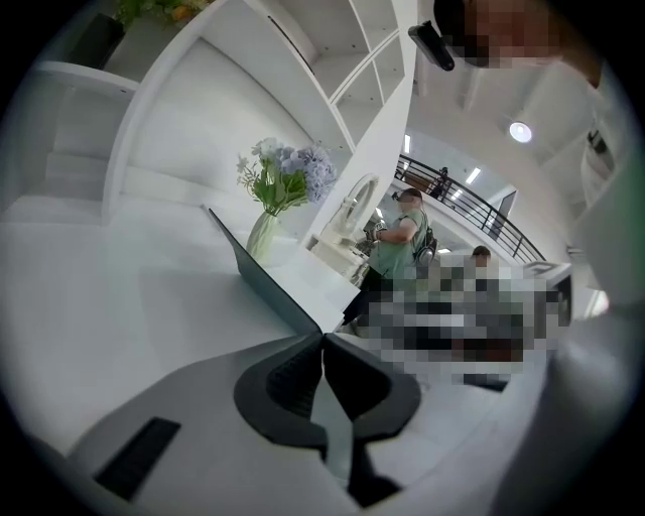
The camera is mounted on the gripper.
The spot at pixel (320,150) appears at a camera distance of 264 millimetres.
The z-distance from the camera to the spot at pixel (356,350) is 77 millimetres.
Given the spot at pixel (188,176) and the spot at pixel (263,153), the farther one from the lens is the spot at pixel (188,176).
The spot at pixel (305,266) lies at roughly 543 millimetres from the camera.
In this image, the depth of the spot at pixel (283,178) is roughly 271 millimetres.
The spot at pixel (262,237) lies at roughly 346 millimetres from the camera.
